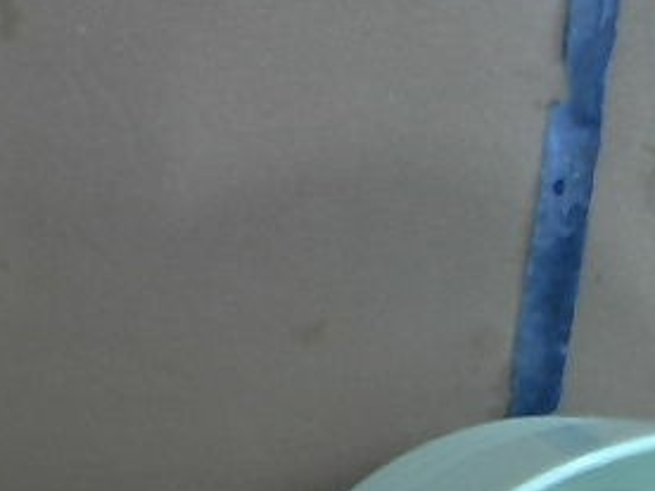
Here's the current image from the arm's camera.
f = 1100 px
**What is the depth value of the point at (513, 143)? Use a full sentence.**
The point at (513, 143) appears at a camera distance of 189 mm.

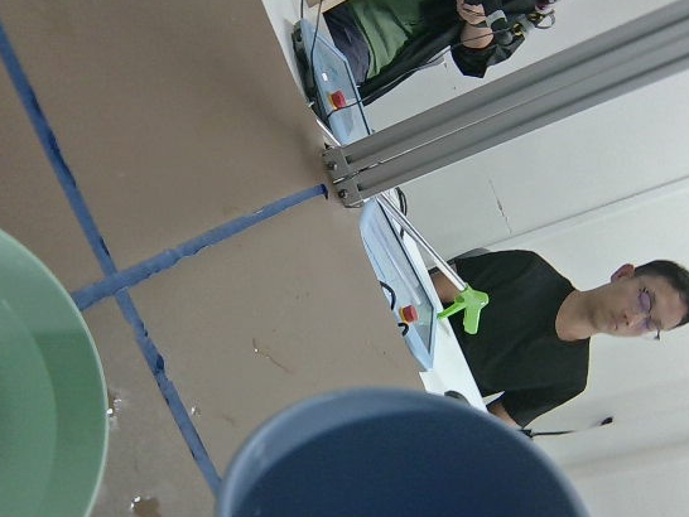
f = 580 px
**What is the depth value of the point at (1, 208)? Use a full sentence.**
The point at (1, 208) appears at a camera distance of 247 mm.

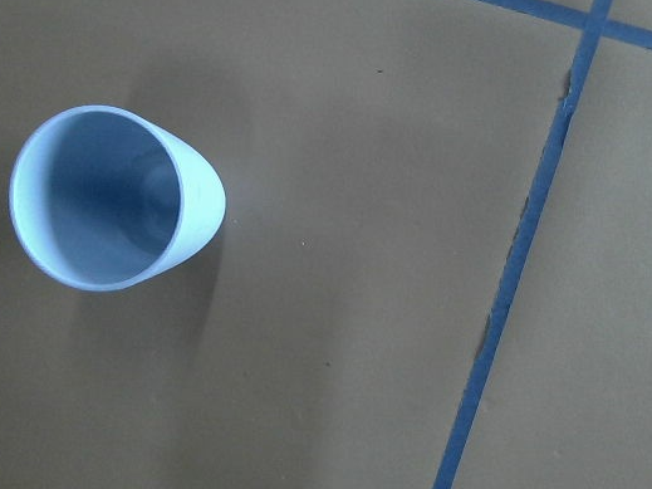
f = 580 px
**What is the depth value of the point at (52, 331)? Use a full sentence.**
The point at (52, 331) appears at a camera distance of 368 mm.

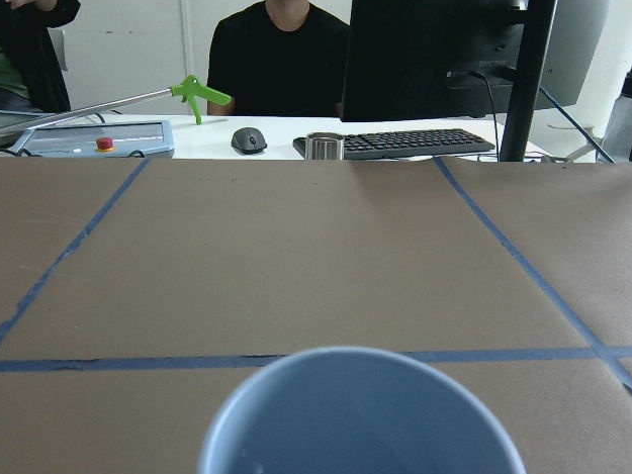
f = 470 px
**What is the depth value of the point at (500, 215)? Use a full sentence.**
The point at (500, 215) appears at a camera distance of 509 mm.

